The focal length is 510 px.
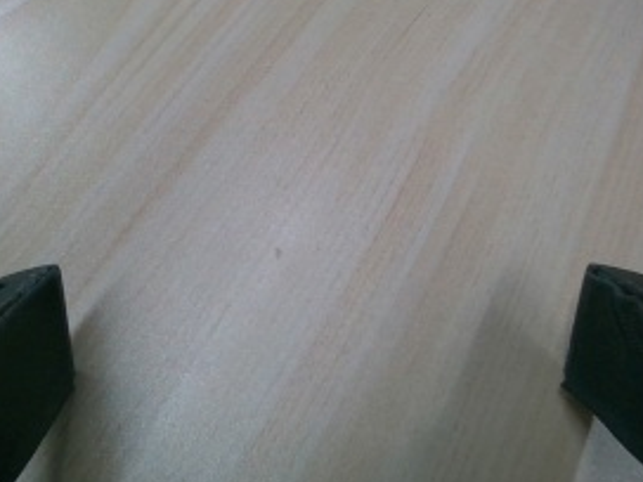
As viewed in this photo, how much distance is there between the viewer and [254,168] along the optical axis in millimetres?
120

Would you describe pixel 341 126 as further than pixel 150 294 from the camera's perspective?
Yes

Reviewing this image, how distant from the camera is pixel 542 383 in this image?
0.103 meters

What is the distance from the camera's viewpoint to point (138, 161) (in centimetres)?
11.8

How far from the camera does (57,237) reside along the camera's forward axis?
0.350 feet

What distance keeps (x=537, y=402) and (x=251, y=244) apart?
6.4cm

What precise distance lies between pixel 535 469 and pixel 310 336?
0.047m

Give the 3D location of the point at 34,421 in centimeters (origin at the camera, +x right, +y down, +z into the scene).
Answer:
(-4.3, 2.7, 7.2)

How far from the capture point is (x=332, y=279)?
0.356ft

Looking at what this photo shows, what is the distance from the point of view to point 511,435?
9.8 centimetres

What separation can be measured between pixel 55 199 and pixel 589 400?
114mm

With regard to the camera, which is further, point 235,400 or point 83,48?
point 83,48

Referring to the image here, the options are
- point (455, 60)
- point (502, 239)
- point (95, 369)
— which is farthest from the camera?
point (455, 60)

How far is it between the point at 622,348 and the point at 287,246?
6.2 cm

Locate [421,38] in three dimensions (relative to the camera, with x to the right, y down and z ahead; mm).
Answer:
(27, -55, 144)

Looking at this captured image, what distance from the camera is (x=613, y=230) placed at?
0.121 meters

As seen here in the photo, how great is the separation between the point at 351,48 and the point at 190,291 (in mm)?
80

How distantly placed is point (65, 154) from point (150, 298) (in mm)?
44

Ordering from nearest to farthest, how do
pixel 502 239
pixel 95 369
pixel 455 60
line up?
pixel 95 369 < pixel 502 239 < pixel 455 60

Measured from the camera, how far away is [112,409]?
9.2cm

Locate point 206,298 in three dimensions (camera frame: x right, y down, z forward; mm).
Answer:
(-24, 12, 104)

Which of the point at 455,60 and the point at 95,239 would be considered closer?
the point at 95,239

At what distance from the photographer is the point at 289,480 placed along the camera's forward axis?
0.090 meters
